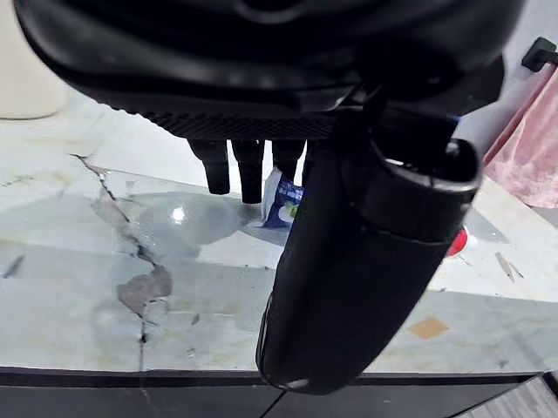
How far into the scene is the point at (377, 174), counting from the camera? Answer: 40 millimetres.
How far does the camera sit from the point at (220, 340)? Answer: 184 millimetres.
Find the real distance, not the image one, between the point at (537, 194) and the point at (320, 115). Answer: 962 millimetres.
Depth-wise, which is further back, the point at (11, 357) or the point at (59, 63)? Answer: The point at (11, 357).
